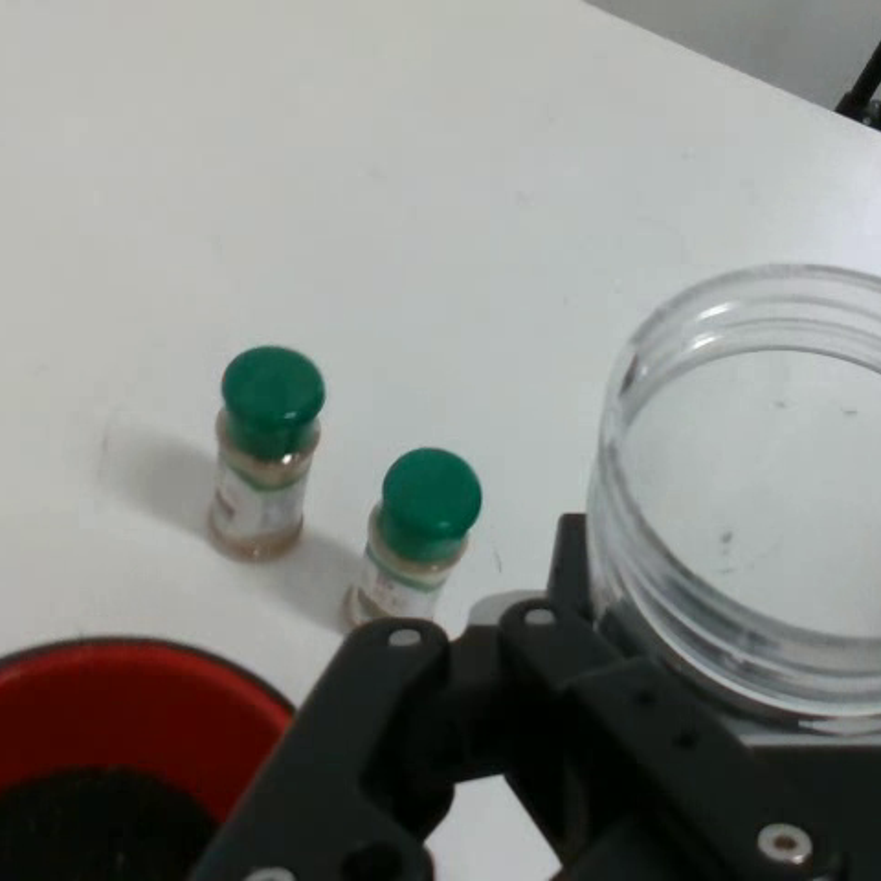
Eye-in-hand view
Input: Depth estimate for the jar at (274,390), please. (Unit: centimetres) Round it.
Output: Estimated at 40 cm.
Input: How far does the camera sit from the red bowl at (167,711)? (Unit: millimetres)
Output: Close to 385 mm.
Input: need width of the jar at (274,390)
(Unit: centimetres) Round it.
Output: Roughly 3 cm.
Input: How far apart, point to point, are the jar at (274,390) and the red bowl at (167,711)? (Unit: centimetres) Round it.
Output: Approximately 12 cm.
